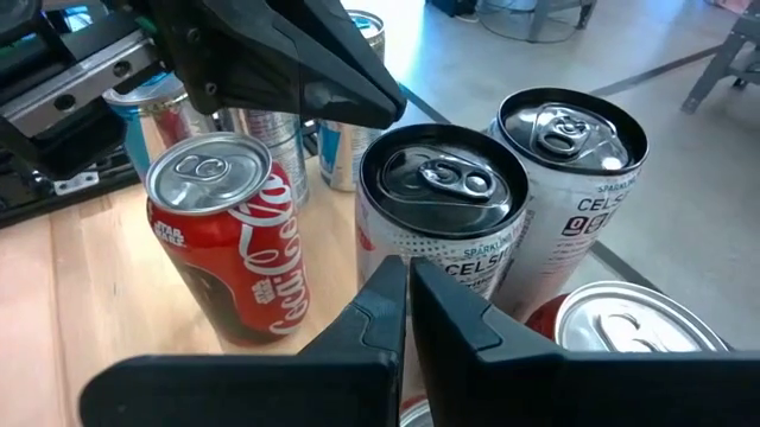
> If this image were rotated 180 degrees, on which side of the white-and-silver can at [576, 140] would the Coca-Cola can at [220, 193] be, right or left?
right
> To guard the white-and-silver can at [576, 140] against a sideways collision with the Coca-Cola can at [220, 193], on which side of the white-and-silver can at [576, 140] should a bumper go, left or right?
left
